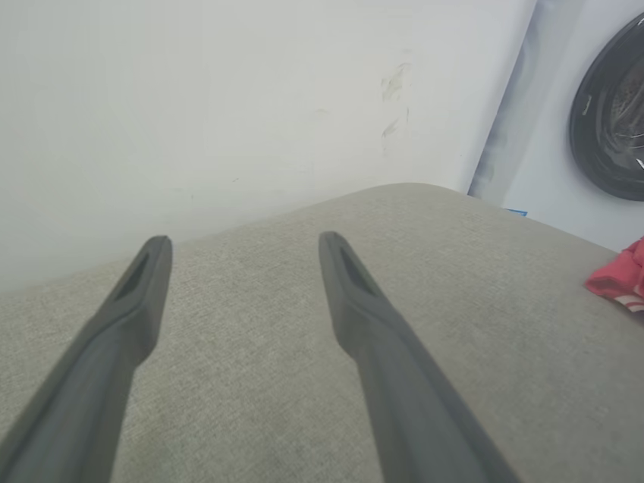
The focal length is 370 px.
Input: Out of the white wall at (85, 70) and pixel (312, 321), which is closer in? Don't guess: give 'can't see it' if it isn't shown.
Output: pixel (312, 321)
